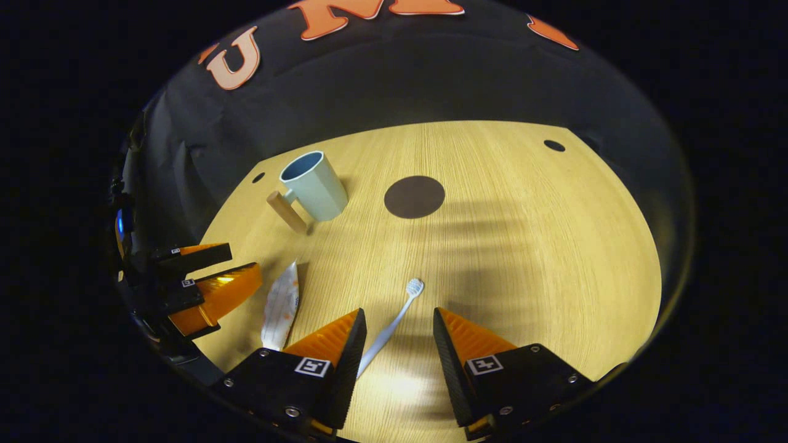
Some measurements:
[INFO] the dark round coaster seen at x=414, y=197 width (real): 9.2 cm
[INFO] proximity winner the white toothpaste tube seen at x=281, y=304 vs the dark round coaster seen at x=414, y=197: the white toothpaste tube
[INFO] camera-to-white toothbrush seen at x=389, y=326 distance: 18.3 cm
